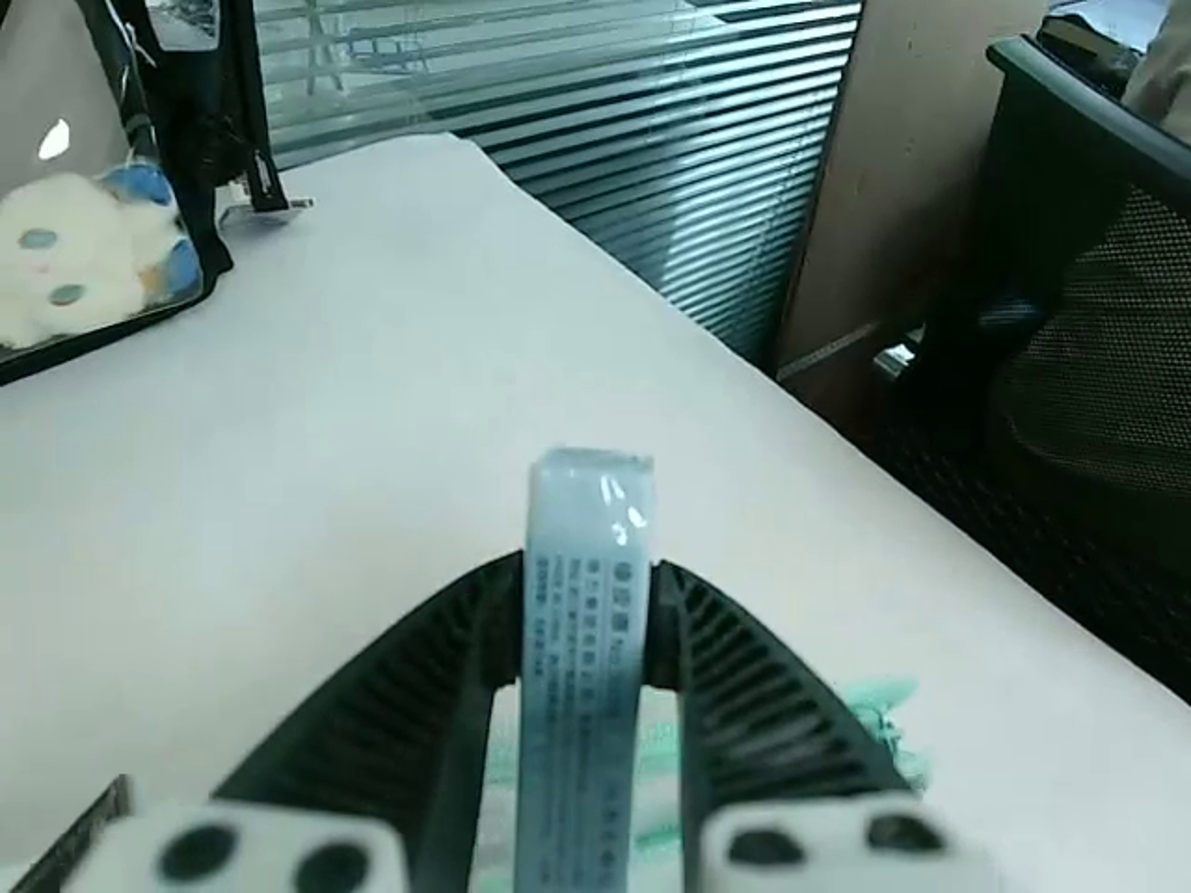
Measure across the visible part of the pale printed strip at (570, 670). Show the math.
Physical span ≈ 1.8 cm
Opposite edges: (521, 668), (642, 674)
Apparent span = √((642 - 521)² + (674 - 668)²) = 121 px
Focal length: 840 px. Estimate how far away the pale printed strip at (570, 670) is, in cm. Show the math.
Distance from the camera = focal length · physical span / apparent span = 840 · 1.8 / 121 = 12.5 cm
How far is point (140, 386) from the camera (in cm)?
46.2
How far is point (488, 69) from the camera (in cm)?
68.3
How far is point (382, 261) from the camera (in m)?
0.56
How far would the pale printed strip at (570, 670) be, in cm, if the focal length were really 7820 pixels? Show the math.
Distance from the camera = focal length · physical span / apparent span = 7820 · 1.8 / 121 = 116.3 cm
